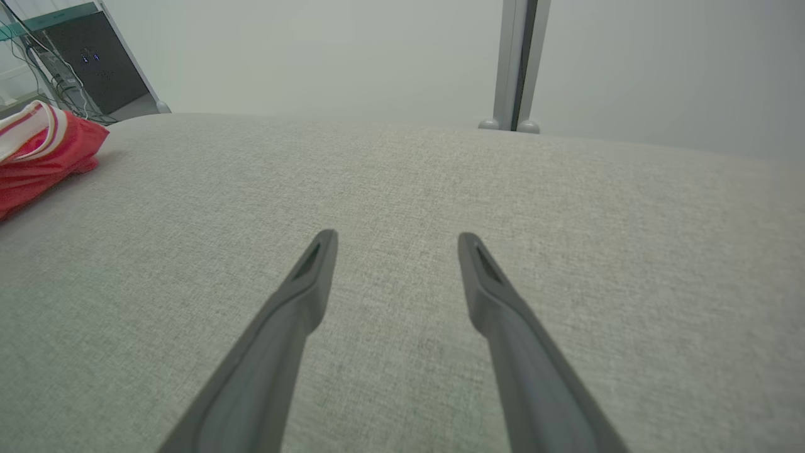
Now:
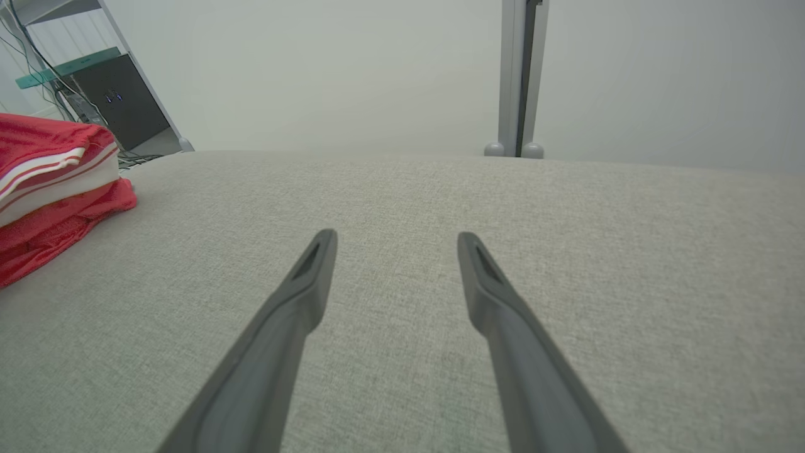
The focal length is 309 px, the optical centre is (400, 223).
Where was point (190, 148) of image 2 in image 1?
[166, 111]
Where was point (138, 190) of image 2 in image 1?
[100, 152]
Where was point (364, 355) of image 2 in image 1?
[330, 340]
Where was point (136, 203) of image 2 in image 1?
[96, 166]
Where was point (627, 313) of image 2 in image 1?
[630, 301]
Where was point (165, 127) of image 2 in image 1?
[143, 92]
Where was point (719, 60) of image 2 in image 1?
[729, 41]
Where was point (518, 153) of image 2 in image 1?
[514, 128]
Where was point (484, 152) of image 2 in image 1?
[478, 126]
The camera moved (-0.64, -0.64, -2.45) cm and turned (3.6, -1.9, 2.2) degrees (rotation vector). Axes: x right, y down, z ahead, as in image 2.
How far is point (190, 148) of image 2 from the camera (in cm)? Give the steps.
In image 1: (166, 111)
Lens distortion: small
Without the rotation = (166, 111) rotated by (-3.6, 1.9, -2.2) degrees = (182, 143)
Shift in x = 182 - 190 = -8 px, too small to triangulate
Depth by eye ≈ 100.0 cm
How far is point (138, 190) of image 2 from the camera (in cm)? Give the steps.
In image 1: (100, 152)
Lens distortion: too large to triangulate
Depth by eye ≈ 41.2 cm
